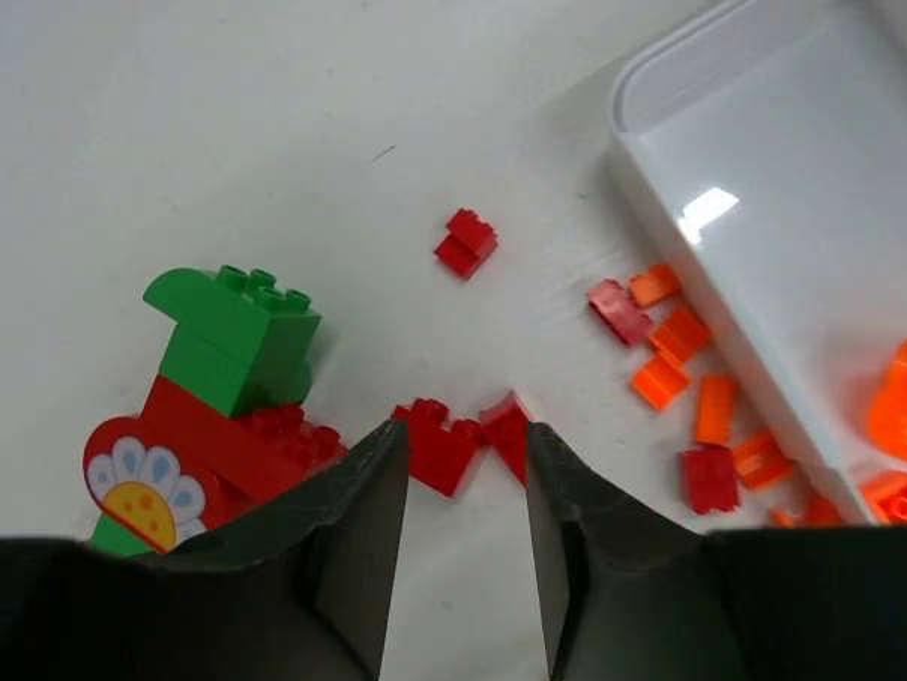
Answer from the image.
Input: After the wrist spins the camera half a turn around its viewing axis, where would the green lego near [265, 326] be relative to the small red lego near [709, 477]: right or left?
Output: right
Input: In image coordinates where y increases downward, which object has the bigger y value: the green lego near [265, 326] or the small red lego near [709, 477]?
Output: the small red lego
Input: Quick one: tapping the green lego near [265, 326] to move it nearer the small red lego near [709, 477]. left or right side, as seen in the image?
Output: left
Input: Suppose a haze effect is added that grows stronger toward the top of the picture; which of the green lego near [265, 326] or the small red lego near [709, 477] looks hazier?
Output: the green lego
